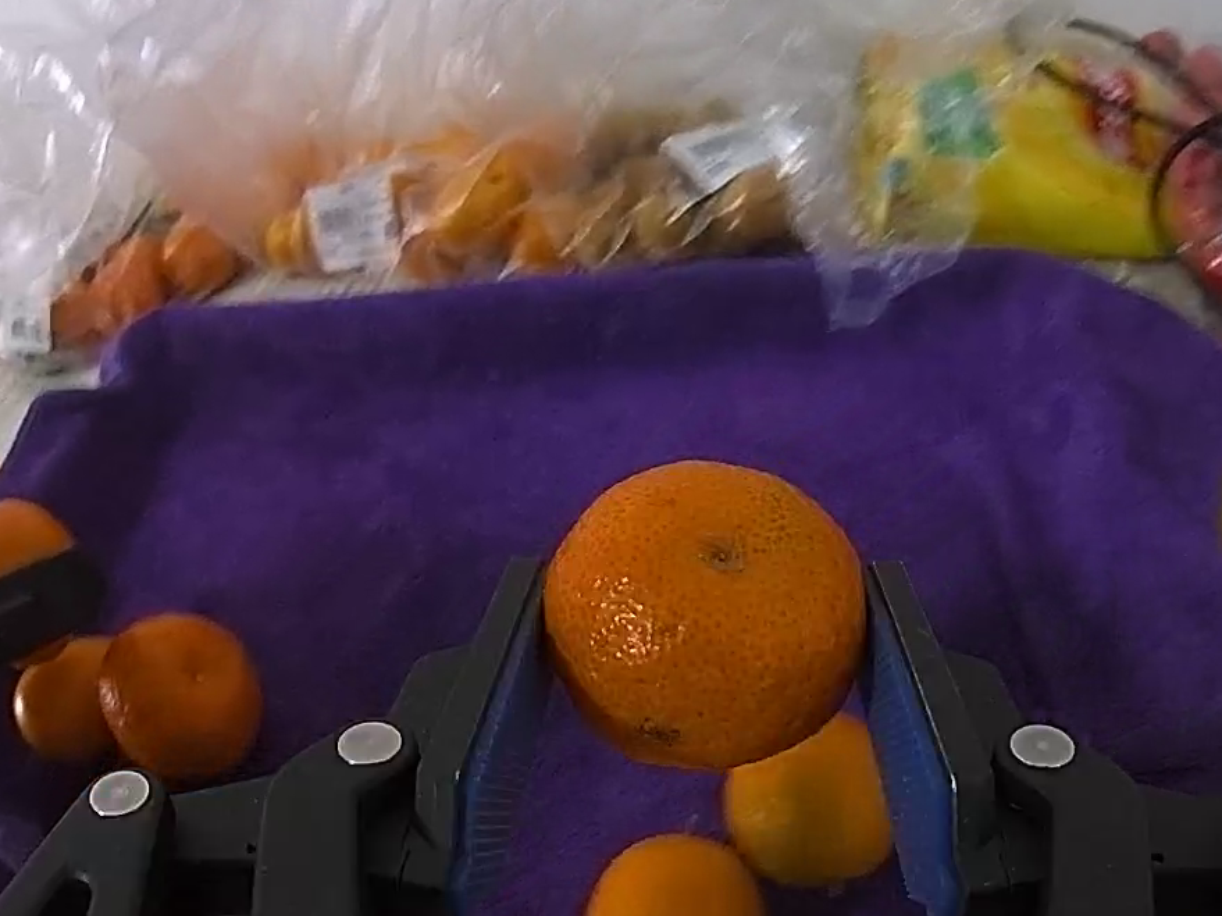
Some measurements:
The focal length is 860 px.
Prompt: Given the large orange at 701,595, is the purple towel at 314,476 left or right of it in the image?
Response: left

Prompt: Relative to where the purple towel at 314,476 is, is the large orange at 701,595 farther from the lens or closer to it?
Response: closer

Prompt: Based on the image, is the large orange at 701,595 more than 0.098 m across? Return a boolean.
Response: false

